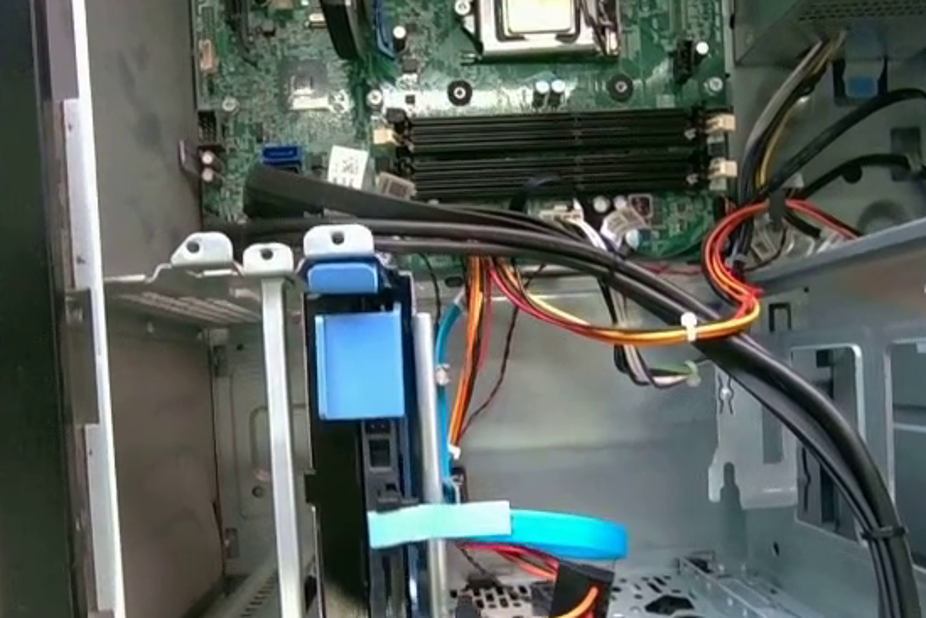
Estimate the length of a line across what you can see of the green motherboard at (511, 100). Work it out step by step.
True span: about 24.5 cm
Opposite edges: (198, 100), (726, 100)
Span in pixels = 726 - 198 = 528 px
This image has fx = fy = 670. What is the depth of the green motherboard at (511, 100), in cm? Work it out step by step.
Depth = focal length * true span / span in pixels = 670 * 24.5 / 528 = 31.1 cm
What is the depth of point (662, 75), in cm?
30.9
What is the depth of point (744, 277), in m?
0.293
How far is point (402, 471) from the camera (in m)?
0.177
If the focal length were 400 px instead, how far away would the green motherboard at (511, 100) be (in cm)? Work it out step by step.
Depth = focal length * true span / span in pixels = 400 * 24.5 / 528 = 18.6 cm
